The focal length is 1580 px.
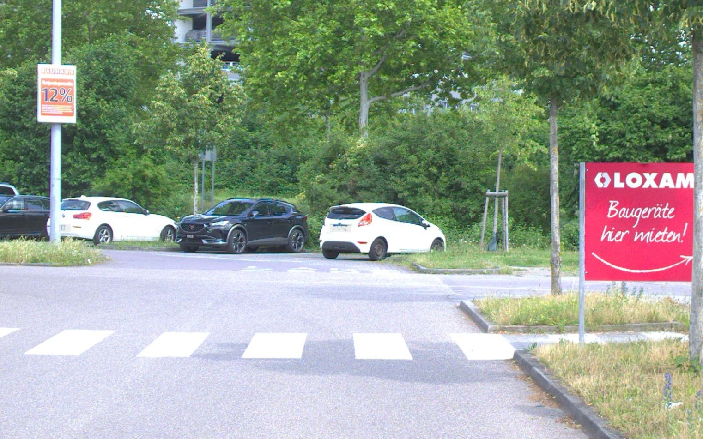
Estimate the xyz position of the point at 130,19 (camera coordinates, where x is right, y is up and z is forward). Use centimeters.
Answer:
(-952, 856, 6826)

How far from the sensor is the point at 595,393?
11.0 metres

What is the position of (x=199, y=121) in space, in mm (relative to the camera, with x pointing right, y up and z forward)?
(-4399, 2806, 45697)

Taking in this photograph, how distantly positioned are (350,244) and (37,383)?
27.6 metres

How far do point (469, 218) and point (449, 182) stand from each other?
1.34 meters

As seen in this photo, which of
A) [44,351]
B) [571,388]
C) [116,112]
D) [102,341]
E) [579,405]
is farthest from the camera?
[116,112]

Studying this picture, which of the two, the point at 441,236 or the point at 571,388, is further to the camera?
the point at 441,236

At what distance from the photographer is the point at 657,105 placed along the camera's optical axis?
43.6 m

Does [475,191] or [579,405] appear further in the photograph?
[475,191]

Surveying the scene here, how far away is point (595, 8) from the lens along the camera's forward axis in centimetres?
1113

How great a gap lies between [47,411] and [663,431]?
4.15m

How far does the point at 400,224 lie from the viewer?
39.6 meters

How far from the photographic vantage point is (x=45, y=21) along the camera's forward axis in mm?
65605

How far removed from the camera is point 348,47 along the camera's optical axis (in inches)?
2378

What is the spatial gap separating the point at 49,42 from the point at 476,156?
25218 millimetres

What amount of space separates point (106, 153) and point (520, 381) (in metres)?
45.6

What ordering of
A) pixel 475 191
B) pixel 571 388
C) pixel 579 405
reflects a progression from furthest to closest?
pixel 475 191 → pixel 571 388 → pixel 579 405

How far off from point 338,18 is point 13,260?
1189 inches

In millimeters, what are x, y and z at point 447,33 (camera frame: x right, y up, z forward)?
(3391, 6506, 55683)

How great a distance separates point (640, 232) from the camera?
1331 centimetres

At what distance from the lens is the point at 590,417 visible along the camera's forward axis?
33.9 feet

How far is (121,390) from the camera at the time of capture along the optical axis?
38.7 ft

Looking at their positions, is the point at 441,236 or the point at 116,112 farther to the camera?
the point at 116,112
